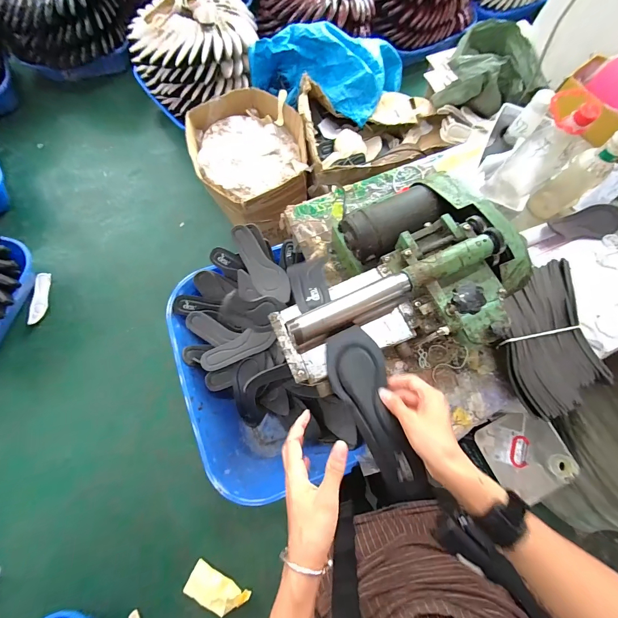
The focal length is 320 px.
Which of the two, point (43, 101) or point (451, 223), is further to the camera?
point (43, 101)

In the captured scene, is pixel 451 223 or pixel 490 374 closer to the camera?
pixel 451 223

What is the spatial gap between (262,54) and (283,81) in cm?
11.9

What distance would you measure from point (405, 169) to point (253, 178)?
0.57 meters

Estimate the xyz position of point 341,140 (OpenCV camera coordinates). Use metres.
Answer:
(0.121, -0.623, 1.188)

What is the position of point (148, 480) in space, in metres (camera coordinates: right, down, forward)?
(-0.635, 0.677, 1.265)

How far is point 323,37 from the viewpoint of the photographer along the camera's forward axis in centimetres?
118.0

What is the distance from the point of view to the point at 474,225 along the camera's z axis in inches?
19.14

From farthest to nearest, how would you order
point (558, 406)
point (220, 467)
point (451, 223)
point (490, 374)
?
1. point (220, 467)
2. point (490, 374)
3. point (558, 406)
4. point (451, 223)

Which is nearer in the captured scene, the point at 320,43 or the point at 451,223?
the point at 451,223

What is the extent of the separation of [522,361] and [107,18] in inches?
82.72

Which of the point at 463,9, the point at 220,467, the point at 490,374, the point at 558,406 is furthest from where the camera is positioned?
the point at 463,9

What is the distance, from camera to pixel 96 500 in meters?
1.25

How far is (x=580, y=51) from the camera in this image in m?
0.89

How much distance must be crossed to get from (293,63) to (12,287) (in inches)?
53.90

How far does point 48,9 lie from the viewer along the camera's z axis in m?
1.31

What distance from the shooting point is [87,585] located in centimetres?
113.2

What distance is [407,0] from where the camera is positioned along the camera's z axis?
146.6cm

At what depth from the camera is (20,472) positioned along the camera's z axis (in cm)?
130.0

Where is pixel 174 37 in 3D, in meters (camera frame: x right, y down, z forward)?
(-0.510, -1.033, 1.218)

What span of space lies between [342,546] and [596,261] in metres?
0.79

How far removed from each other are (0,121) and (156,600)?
7.159 feet

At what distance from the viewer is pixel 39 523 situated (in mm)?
1220
